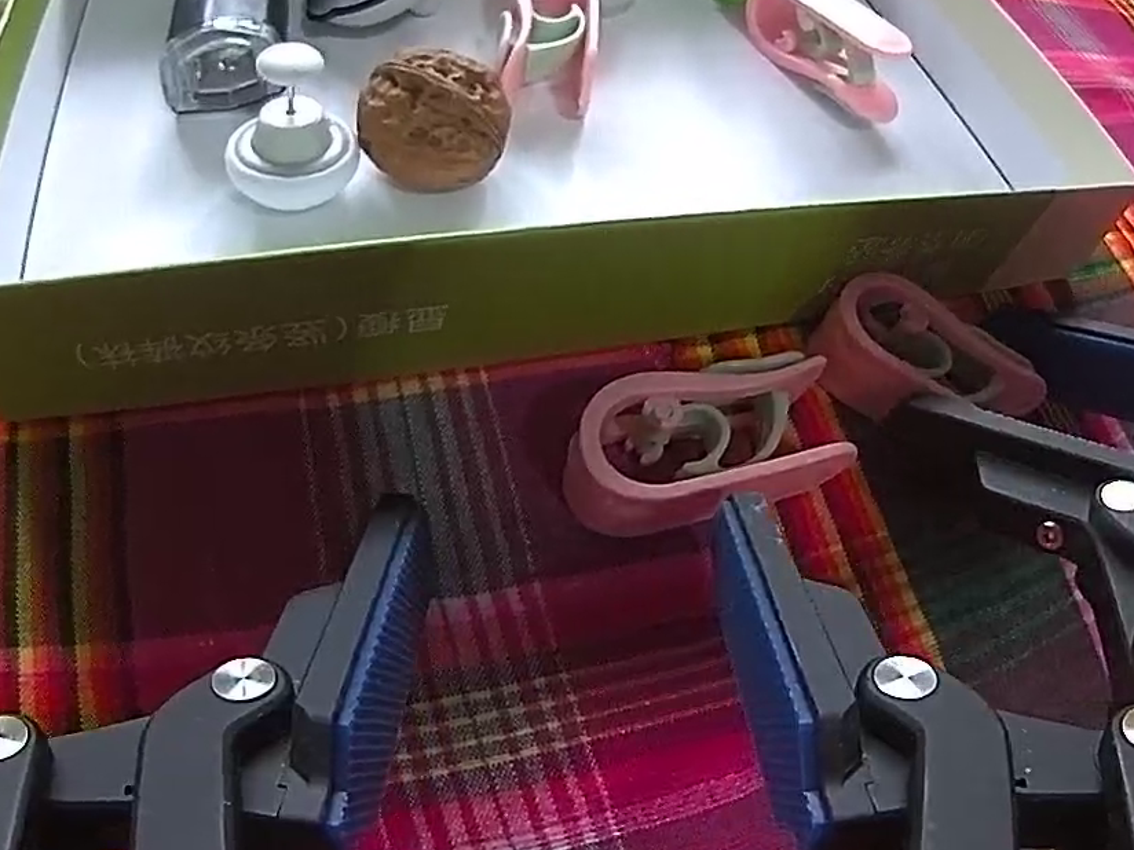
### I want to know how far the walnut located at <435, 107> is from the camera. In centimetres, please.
Roughly 15cm from the viewpoint.

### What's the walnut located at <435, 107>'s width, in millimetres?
That'd be about 29mm.

